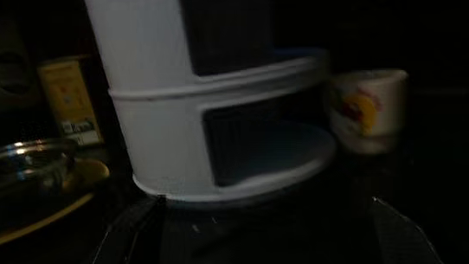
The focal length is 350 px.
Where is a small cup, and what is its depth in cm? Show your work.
Location: (366, 111)
Edge pixels: (328, 111), (404, 111)
Size in the image = 404 - 328 = 76 px
Physical size: about 8.1 cm
Distance from the camera = focal length * physical size / size in the image = 350 * 8.1 / 76 = 37.3 cm
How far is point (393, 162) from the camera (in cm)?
36.7
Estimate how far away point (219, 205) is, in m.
0.326
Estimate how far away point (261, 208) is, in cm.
31.9
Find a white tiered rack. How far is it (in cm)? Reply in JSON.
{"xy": [215, 85], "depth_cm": 28.6}
